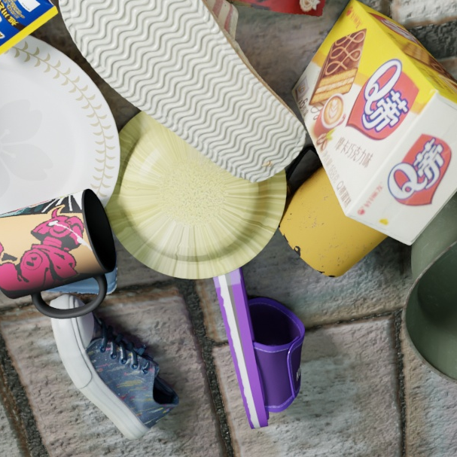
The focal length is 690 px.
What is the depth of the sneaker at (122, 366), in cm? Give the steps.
Opposite edges: (52, 299), (165, 415)
True span across the view ≈ 19.0 cm
Apparent span = sqrt((165 - 52)^2 + (415 - 299)^2) = 162 px
Distance from the camera = focal length * true span / apparent span = 690 * 19.0 / 162 = 80.9 cm
